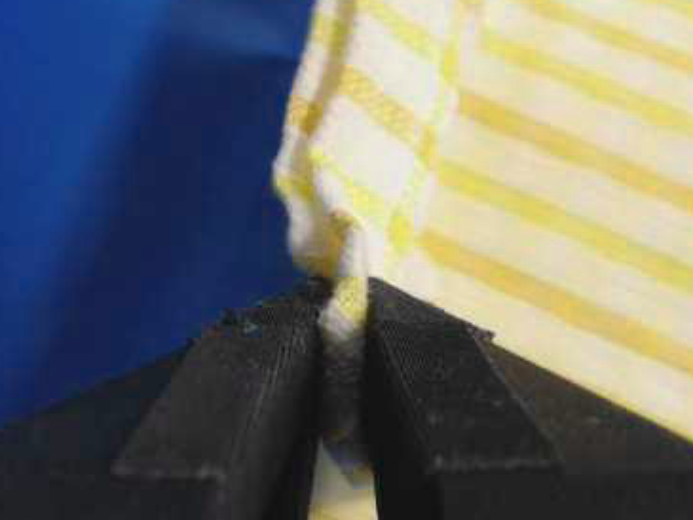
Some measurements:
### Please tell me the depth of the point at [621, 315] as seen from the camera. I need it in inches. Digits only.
7.7

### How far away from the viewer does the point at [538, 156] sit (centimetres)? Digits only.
20.2

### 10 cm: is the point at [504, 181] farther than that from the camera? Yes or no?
yes

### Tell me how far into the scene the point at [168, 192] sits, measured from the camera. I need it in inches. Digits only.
8.4

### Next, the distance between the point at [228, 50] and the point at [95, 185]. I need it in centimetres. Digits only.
3.5

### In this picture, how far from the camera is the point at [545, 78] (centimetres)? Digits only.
20.7

